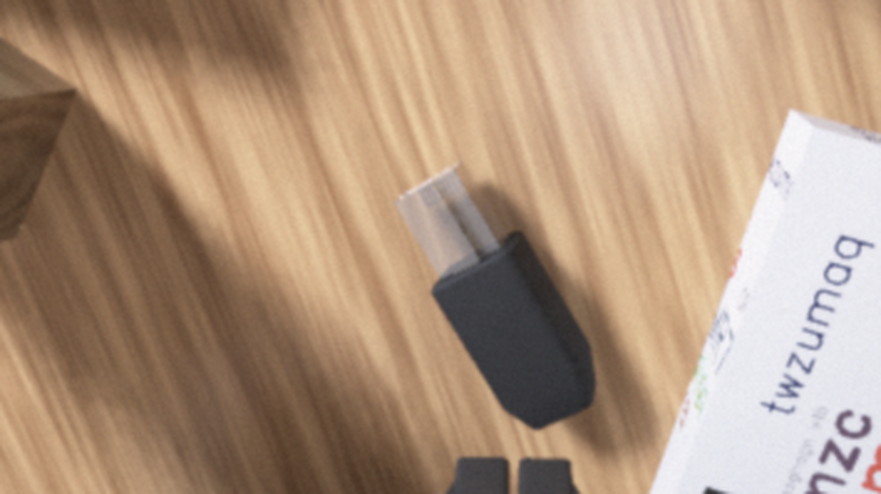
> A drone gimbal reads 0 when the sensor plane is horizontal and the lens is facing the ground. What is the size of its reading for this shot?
23°.
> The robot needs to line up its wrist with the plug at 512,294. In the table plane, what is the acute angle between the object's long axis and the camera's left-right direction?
57°.
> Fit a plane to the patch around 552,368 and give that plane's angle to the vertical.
88°.
